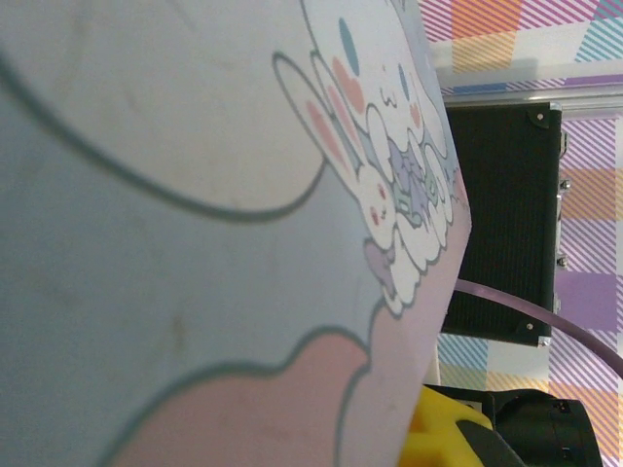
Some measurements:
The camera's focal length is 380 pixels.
distance camera the spot at pixel column 456, row 111
A: 1432mm
B: 503mm
C: 2416mm
D: 849mm
Answer: B
the spot at pixel column 586, row 202 or the spot at pixel column 472, row 449 nearer to camera
A: the spot at pixel column 472, row 449
B: the spot at pixel column 586, row 202
Answer: A
I want to know how far the spot at pixel column 591, row 117 is from the camera.
A: 337mm
B: 175mm
C: 91mm
D: 646mm
Answer: D
